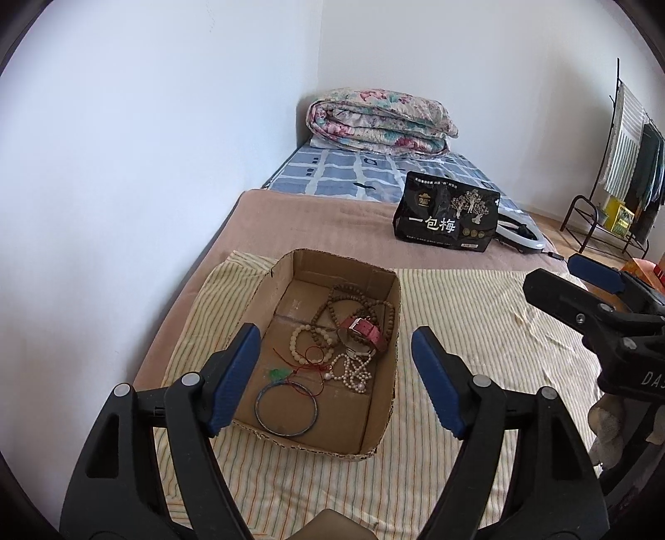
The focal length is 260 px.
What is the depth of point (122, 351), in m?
0.247
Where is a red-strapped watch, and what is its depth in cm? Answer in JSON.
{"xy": [356, 325], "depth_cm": 29.0}
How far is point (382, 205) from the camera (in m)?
0.663
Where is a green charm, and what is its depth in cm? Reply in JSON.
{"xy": [275, 374], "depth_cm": 28.4}
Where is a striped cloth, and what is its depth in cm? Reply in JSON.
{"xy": [479, 314], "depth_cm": 38.8}
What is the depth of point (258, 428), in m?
0.228
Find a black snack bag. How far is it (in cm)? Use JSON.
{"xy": [447, 212], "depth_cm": 50.9}
